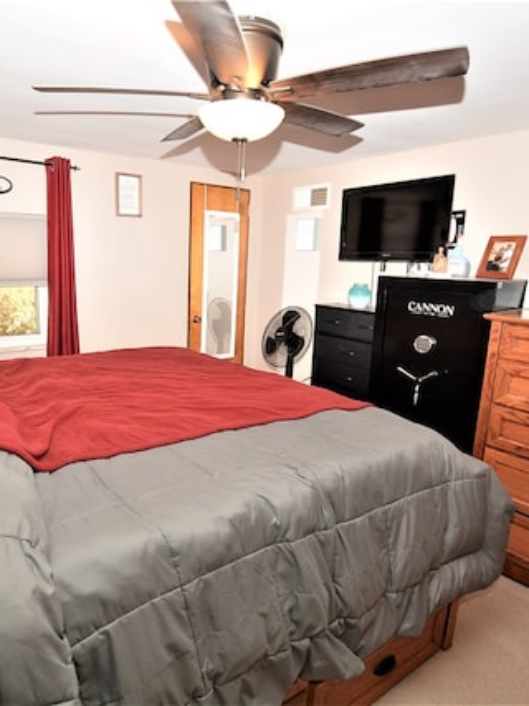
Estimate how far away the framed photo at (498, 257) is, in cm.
302.9
